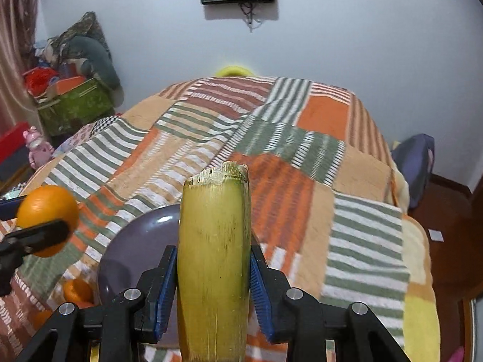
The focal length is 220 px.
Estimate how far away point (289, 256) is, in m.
0.240
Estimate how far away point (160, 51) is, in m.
1.186
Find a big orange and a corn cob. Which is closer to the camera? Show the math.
Big orange: at (50, 202), depth ~ 13.6 cm
Corn cob: at (214, 249), depth ~ 9.8 cm
Comparison: 9.8 < 13.6
Answer: corn cob
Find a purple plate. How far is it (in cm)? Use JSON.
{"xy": [136, 249], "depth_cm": 26.9}
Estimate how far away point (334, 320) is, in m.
0.064
